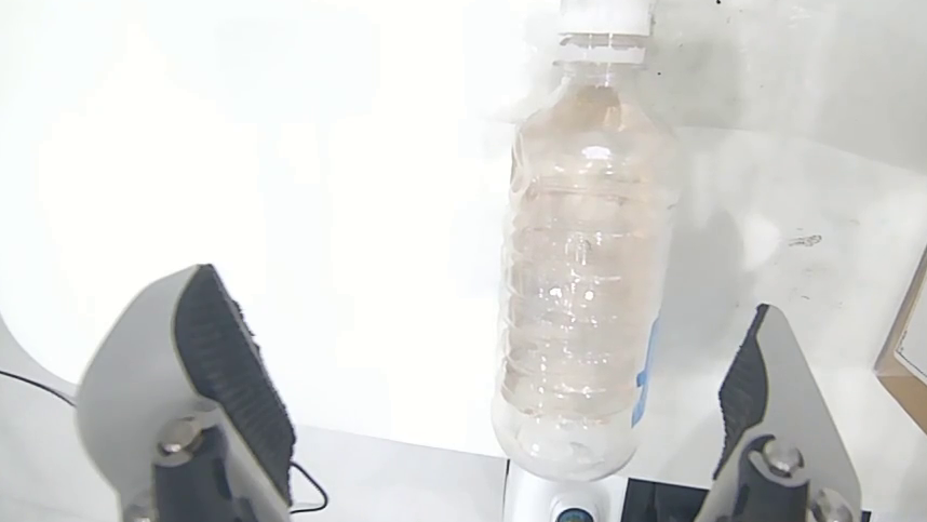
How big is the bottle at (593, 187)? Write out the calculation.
True span: about 17.2 cm
Edges: (562, 479), (613, 3)
Span in pixels = sqrt((613 - 562)^2 + (479 - 3)^2) = 479 px
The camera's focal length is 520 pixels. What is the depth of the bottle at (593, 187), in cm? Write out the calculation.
Depth = focal length * true span / span in pixels = 520 * 17.2 / 479 = 18.7 cm
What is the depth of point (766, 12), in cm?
18.6
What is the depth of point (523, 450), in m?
0.210
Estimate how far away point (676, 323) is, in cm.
24.5
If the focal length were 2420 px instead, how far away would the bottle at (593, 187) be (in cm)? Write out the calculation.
Depth = focal length * true span / span in pixels = 2420 * 17.2 / 479 = 86.9 cm
